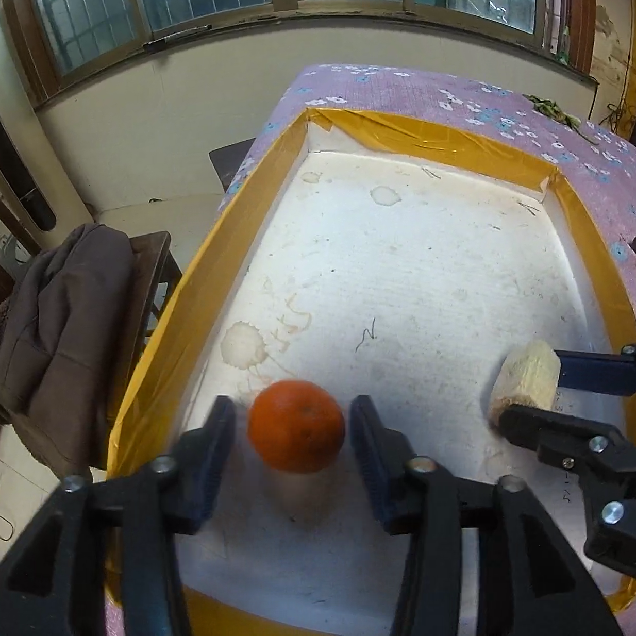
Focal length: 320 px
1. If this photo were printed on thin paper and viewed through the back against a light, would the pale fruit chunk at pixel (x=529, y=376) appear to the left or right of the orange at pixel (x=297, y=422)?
Left
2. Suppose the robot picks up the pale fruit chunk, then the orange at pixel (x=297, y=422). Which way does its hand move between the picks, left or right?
Left
